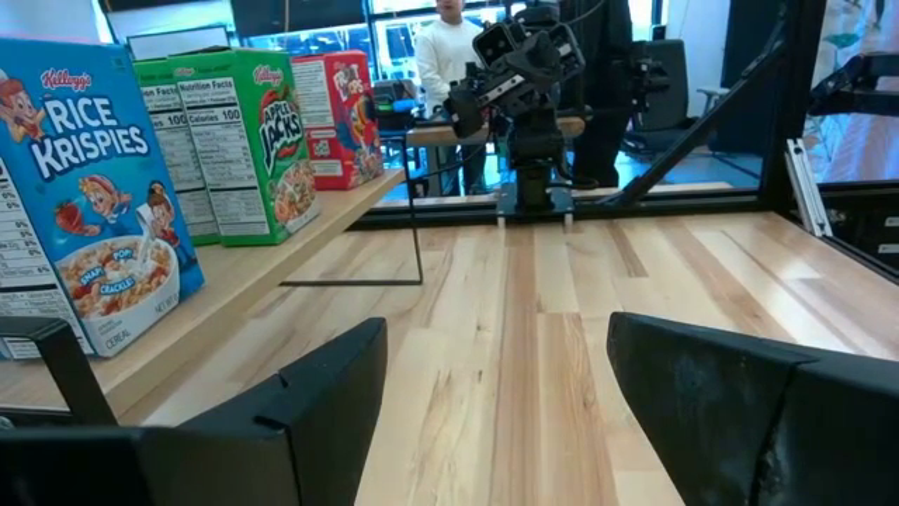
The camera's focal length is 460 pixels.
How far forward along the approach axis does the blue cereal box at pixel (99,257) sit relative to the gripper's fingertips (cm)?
Roughly 7.7 cm.
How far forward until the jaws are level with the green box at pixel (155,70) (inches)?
7.8 in ahead.
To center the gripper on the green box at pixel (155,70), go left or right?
Left.
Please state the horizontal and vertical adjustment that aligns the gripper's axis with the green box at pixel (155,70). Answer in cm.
Go 19.2 cm to the left and 6.9 cm up.
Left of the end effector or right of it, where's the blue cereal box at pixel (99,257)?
I'm going with left.
